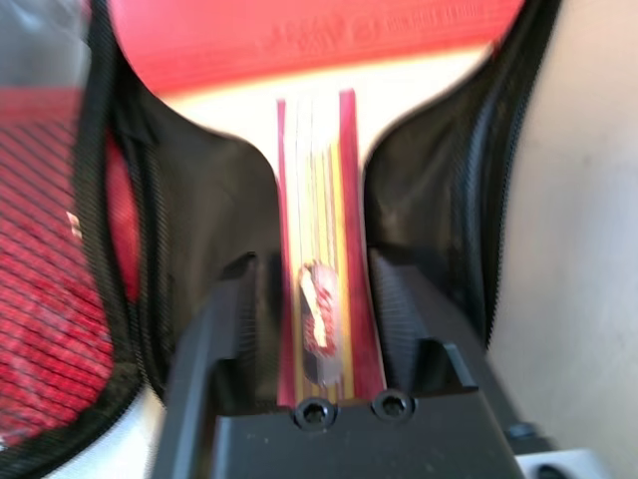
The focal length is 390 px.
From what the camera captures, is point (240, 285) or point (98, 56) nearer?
point (240, 285)

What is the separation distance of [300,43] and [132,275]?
0.317 feet

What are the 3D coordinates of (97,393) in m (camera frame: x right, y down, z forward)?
(-0.079, 0.056, 0.142)

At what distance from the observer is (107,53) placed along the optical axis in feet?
0.453

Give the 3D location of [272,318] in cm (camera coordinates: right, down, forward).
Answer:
(-1.3, 2.5, 12.3)

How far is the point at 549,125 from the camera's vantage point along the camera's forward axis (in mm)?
118

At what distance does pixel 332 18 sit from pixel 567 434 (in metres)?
0.141

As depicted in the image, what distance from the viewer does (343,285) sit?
4.36 inches

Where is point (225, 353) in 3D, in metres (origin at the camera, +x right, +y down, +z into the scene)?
(-0.018, 0.023, 0.079)

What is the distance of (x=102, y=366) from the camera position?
0.143m

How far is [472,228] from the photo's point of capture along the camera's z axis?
117 mm

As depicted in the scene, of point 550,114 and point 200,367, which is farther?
point 550,114

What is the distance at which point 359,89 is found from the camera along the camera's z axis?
112 mm

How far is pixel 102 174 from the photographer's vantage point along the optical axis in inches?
5.37

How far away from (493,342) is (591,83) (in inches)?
3.27

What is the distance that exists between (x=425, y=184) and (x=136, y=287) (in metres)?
0.106

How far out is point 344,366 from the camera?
4.35 inches

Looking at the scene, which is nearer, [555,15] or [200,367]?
[200,367]

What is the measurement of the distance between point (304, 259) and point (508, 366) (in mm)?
73

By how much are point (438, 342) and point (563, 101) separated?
88mm

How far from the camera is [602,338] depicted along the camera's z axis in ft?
0.375
